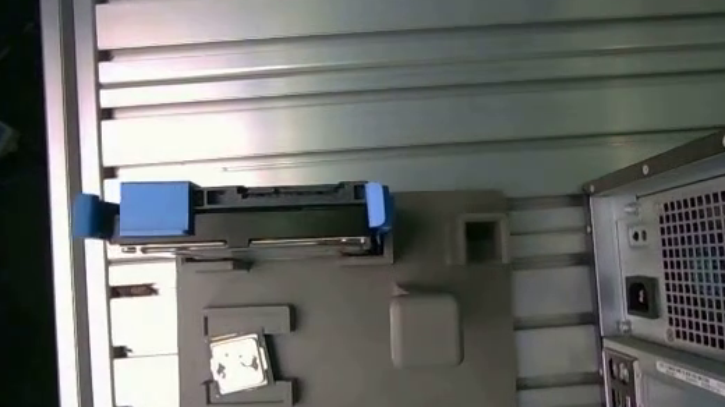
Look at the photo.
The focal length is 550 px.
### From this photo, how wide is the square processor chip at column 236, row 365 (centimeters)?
3.5 centimeters

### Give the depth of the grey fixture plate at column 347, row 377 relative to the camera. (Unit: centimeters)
35.6 centimeters

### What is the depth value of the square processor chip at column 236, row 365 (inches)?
13.5 inches

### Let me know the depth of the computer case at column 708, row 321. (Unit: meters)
0.262 meters

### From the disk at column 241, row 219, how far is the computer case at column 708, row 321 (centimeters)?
22.1 centimeters

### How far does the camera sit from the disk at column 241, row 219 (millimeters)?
211 millimeters

